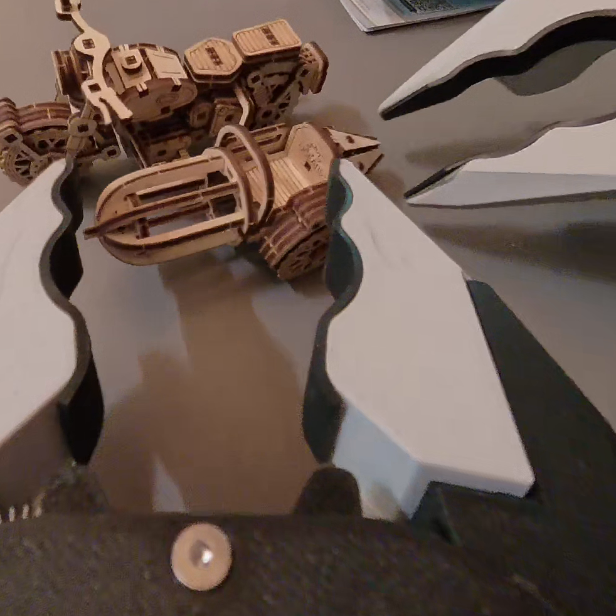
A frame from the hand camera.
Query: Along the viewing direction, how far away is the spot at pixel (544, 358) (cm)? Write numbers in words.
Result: Nine centimetres
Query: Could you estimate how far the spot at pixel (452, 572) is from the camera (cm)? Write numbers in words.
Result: Six centimetres
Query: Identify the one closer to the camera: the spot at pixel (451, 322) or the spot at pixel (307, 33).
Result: The spot at pixel (451, 322)
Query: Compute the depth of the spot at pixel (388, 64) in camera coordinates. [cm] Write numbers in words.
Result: Twenty-five centimetres
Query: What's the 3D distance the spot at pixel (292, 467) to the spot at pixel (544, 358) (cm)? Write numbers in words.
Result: Ten centimetres
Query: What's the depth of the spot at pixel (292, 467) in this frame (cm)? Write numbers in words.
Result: Seventeen centimetres
